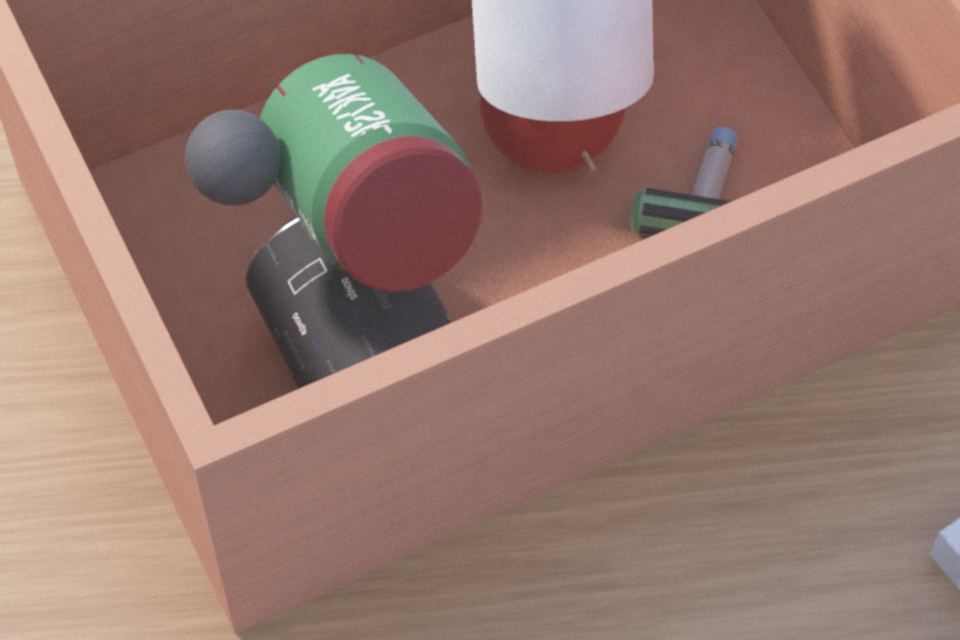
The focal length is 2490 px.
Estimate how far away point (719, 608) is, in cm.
108.8
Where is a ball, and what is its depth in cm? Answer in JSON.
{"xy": [233, 157], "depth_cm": 101.6}
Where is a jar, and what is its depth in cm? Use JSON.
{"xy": [372, 173], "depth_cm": 99.0}
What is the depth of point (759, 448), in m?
1.124
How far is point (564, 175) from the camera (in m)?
1.190
